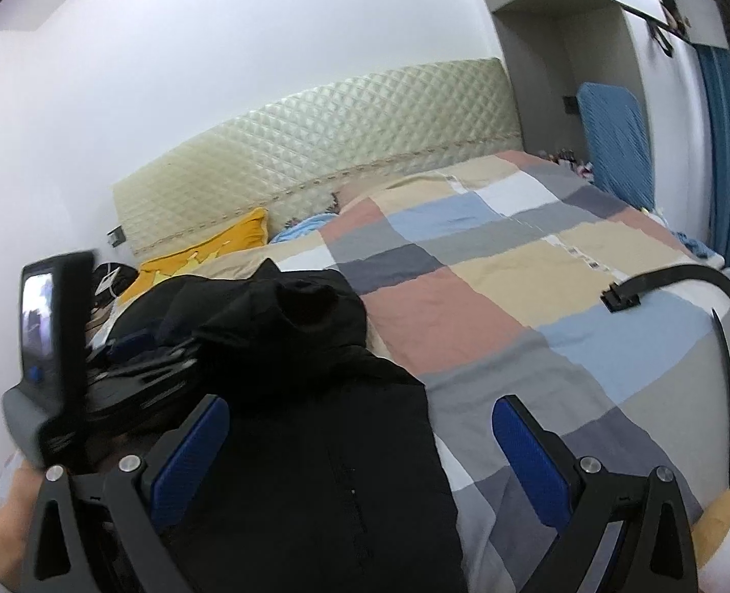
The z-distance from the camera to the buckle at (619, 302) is 0.34 metres.
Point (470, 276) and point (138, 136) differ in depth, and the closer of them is point (470, 276).
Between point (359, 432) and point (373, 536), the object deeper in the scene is point (359, 432).
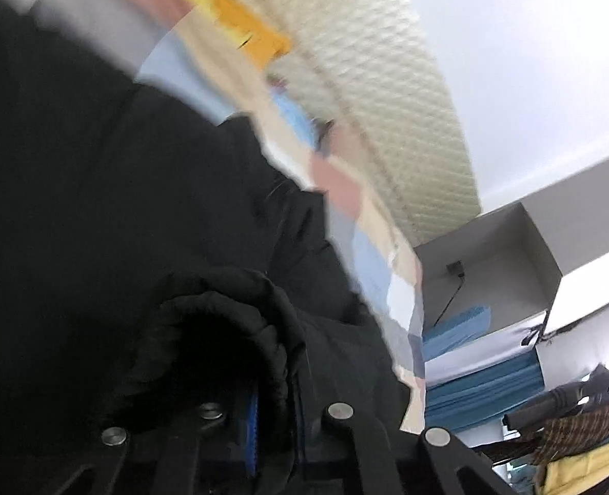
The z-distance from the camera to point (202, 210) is 0.24 metres.
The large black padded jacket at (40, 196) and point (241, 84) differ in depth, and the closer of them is the large black padded jacket at (40, 196).
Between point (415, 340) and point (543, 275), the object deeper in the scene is point (543, 275).
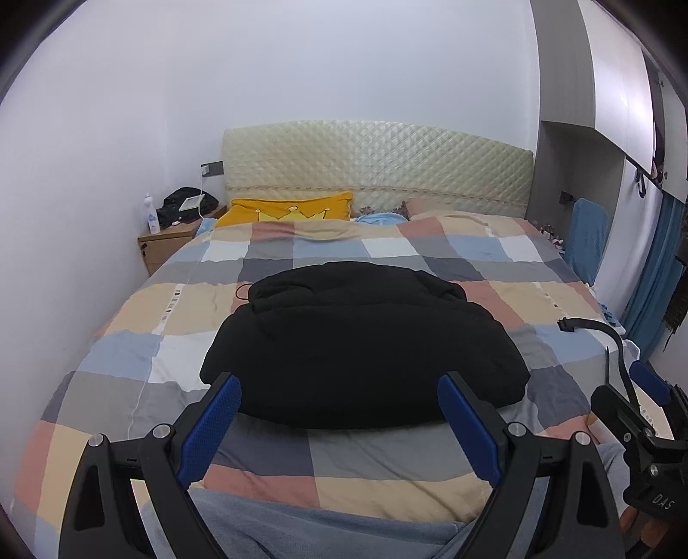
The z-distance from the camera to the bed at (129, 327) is 0.57 metres.
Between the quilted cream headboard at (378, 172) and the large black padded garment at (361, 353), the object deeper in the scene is the quilted cream headboard.
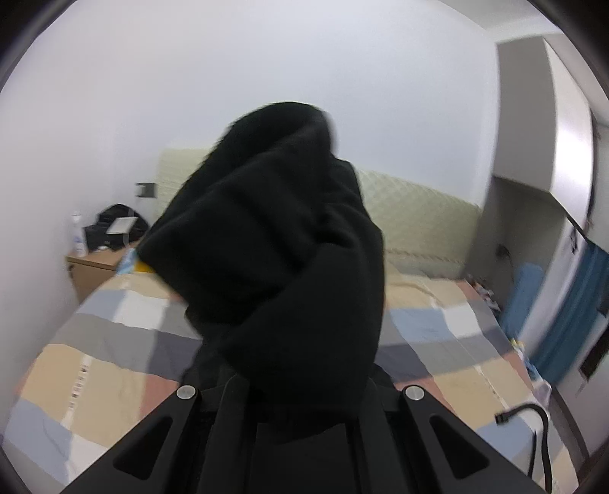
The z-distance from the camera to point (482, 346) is 0.72 metres.
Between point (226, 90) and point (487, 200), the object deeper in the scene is point (487, 200).
